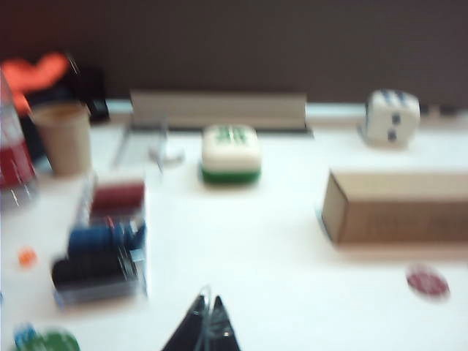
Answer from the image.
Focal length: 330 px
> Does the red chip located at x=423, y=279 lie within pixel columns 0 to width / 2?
no
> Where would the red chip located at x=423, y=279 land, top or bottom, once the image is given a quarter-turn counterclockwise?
top
